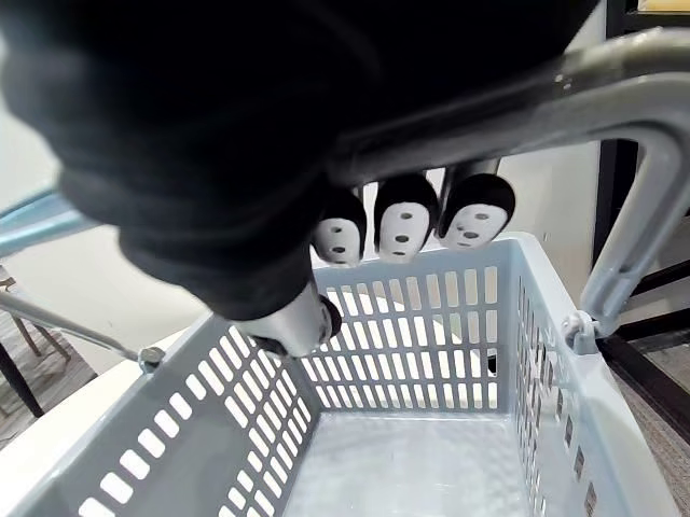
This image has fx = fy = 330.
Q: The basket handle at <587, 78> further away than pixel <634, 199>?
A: no
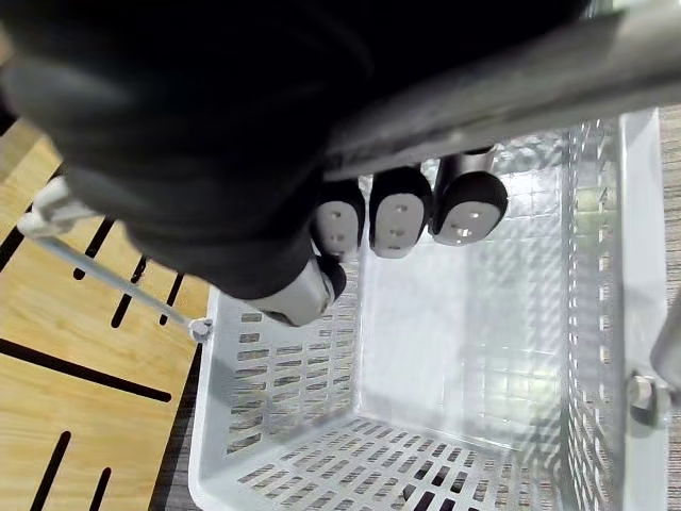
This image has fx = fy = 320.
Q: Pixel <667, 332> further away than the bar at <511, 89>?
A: yes
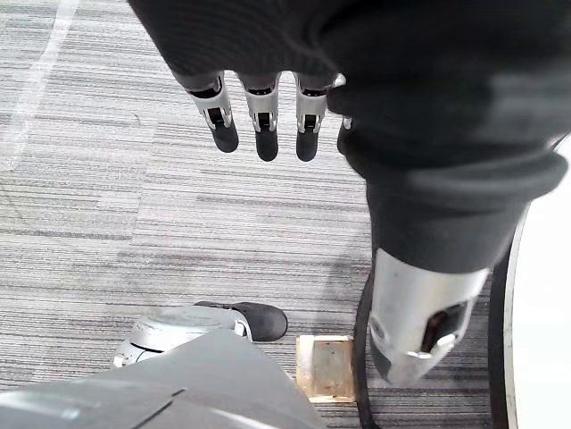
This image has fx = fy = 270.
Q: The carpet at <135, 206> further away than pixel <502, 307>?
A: yes
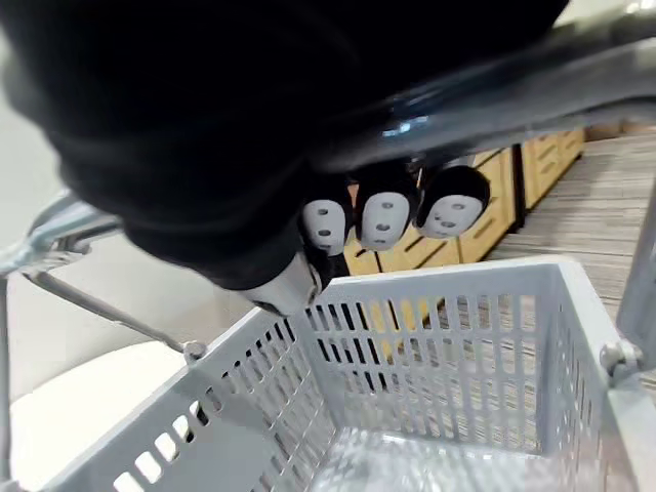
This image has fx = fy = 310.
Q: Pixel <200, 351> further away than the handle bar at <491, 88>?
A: yes
